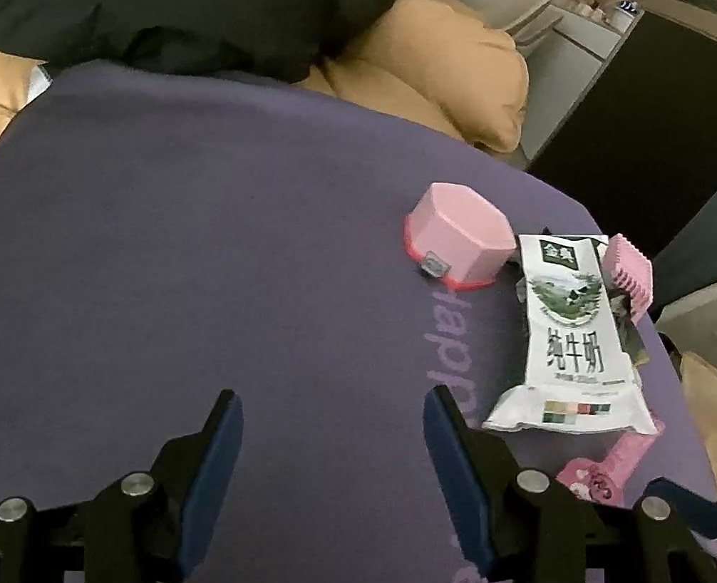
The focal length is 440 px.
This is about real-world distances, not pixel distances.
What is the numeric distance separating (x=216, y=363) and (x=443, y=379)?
0.349 ft

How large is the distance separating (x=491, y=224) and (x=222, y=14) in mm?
261

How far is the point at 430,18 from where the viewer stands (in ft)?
1.699

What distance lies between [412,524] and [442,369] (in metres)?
0.081

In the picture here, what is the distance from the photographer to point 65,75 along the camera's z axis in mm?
250

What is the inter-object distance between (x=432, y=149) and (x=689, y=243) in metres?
0.376

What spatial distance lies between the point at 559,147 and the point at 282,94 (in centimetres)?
69.0

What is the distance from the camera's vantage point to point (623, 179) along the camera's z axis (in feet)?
1.963

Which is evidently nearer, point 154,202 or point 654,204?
point 154,202

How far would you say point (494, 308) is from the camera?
0.261 metres

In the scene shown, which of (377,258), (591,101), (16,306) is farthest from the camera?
(591,101)

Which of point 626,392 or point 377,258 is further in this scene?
point 377,258

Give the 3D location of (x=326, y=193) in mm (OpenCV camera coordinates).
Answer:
(-20, -61, 267)

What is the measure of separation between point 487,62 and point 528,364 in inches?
17.20

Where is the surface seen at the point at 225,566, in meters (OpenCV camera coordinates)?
(-0.040, 0.087, 0.113)

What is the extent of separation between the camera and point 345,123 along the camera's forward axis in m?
0.340

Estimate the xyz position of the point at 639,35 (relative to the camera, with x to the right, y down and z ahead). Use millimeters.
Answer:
(552, -491, 605)

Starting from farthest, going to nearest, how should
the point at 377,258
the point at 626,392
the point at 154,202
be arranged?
the point at 377,258 > the point at 154,202 > the point at 626,392

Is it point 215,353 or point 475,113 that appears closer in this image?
point 215,353

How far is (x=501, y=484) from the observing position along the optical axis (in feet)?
0.255

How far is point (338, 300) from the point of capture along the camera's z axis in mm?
211

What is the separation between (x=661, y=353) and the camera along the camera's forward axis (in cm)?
33.2

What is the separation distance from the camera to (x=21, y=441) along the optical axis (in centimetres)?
10.7
